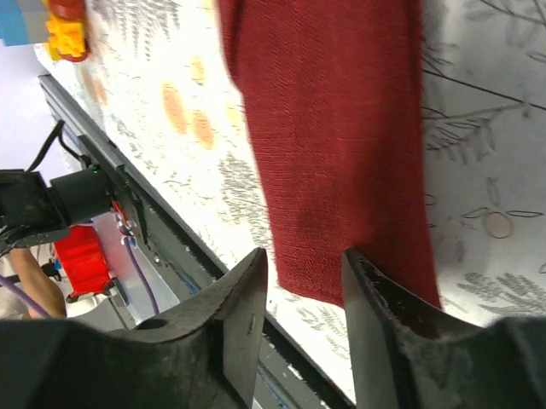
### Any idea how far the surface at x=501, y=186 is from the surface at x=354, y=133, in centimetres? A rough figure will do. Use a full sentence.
The vector from the surface at x=501, y=186 to the surface at x=354, y=133 has a length of 5 cm.

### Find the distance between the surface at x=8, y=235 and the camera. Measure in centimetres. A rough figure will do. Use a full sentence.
Measured from the camera, the surface at x=8, y=235 is 42 cm away.

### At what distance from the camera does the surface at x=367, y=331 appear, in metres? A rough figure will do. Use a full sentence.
The surface at x=367, y=331 is at a depth of 0.09 m.

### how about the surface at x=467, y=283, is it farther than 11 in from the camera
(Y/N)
N

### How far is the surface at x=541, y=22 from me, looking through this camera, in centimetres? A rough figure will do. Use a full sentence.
The depth of the surface at x=541, y=22 is 8 cm.

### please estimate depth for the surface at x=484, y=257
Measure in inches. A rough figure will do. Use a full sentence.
Along the camera's viewing axis, the surface at x=484, y=257 is 5 in out.

